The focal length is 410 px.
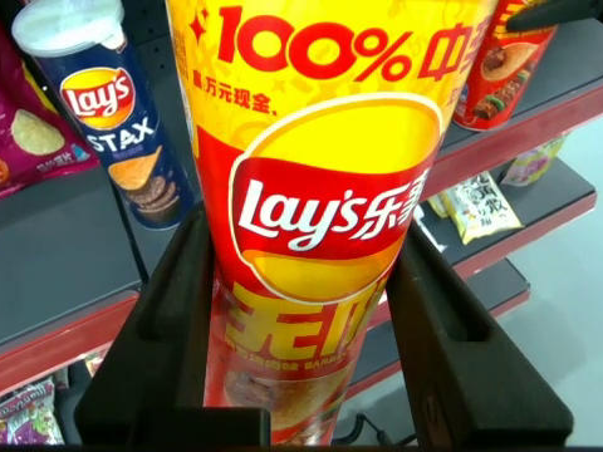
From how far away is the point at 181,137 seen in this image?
44.0 centimetres

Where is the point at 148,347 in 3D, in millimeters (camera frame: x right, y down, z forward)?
(-27, 22, 70)

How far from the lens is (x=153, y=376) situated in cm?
6.6

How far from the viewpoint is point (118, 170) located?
1.039 ft

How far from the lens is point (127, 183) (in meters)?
0.33

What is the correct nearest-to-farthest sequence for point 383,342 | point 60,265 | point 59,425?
1. point 60,265
2. point 59,425
3. point 383,342

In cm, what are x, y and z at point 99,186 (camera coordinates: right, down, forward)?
(-21.2, -4.2, 41.7)

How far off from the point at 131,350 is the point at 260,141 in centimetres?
4.3

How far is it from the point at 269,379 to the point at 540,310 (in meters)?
1.31

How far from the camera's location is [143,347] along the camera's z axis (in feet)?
0.23

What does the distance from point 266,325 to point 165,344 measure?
3.1cm

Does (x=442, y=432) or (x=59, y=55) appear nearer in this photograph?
(x=442, y=432)

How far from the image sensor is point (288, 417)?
0.12m

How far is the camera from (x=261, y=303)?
0.09 metres

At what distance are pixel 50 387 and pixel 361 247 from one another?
773mm

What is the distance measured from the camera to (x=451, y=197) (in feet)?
2.83

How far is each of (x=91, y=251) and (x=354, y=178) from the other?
360 mm

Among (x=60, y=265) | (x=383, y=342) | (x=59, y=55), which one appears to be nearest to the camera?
(x=59, y=55)

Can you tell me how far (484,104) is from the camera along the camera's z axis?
0.42 m

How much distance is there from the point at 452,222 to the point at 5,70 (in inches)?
30.90

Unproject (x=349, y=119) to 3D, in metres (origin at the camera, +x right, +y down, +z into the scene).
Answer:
(0.007, -0.016, 0.063)

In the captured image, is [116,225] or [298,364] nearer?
[298,364]

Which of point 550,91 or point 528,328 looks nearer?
point 550,91
